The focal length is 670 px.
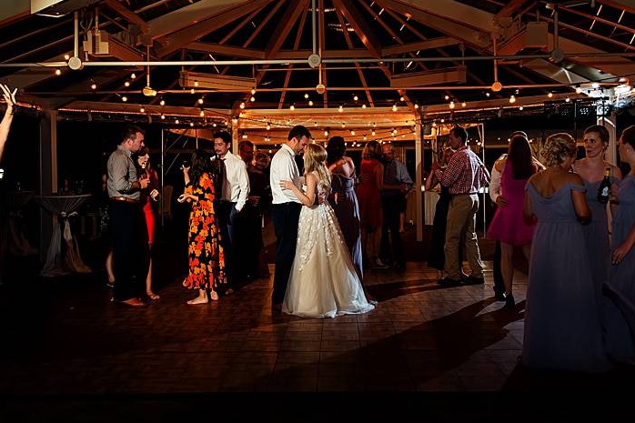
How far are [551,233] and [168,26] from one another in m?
6.01

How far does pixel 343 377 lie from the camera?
174 inches

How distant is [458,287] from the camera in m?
7.79

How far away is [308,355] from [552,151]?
2.24m

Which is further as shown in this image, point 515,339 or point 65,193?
point 65,193

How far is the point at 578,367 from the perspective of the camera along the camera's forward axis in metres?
4.47

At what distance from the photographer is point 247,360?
15.8 ft

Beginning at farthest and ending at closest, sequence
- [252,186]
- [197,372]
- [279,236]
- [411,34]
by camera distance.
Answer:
[411,34], [252,186], [279,236], [197,372]

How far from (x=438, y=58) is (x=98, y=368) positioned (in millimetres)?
4031

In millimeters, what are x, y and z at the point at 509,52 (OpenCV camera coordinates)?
(2462, -2048, 8569)

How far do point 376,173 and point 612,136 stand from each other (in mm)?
5009

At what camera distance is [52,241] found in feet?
29.2

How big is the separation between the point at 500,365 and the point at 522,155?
2555 millimetres

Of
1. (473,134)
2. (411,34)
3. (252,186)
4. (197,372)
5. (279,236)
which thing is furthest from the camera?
(473,134)

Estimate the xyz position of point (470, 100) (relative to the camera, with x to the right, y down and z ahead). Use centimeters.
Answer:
(328, -238, 1429)

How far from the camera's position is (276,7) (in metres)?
9.91

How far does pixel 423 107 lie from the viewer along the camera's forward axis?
43.9 feet

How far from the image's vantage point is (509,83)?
1287 centimetres

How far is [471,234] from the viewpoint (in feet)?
26.5

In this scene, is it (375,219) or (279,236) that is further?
(375,219)

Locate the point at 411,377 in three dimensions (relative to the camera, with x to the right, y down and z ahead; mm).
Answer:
(602, 1062, 4394)

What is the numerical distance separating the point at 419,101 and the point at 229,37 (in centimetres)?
501
